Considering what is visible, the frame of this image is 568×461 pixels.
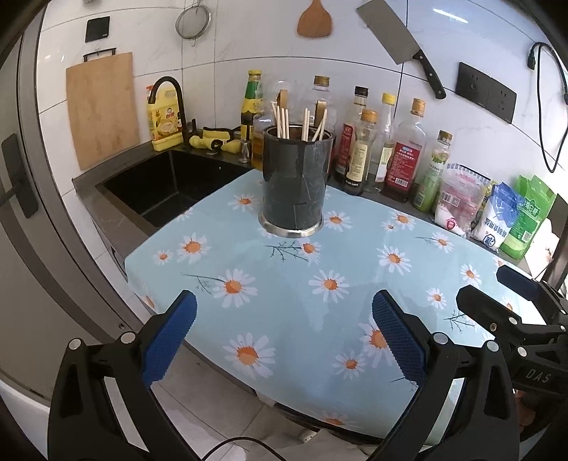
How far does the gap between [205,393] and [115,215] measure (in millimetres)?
864

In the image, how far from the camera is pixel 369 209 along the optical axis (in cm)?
45.2

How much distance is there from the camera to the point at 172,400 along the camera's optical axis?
2.261ft

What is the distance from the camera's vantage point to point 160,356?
0.066 m

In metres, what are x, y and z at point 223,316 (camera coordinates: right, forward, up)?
(-0.073, 0.248, -0.106)

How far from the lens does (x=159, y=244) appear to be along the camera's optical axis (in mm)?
334

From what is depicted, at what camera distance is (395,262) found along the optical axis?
1.097ft

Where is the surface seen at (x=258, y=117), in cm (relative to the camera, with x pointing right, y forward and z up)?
(-6.3, 50.5, 29.1)

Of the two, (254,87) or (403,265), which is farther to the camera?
(254,87)

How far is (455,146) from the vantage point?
0.385 metres

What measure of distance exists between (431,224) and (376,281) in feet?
0.836

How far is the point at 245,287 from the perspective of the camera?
0.286m

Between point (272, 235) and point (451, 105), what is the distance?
51.5 centimetres

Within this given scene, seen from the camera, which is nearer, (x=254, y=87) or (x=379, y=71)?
(x=379, y=71)

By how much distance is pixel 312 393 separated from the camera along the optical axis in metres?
0.181

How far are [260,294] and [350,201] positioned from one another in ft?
0.996

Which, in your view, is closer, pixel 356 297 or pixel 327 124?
pixel 356 297

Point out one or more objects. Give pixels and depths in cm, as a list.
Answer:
- daisy-print tablecloth (319, 283): 29.7 cm
- black sink (159, 191): 73.8 cm
- dark cylindrical utensil holder (294, 181): 31.0 cm
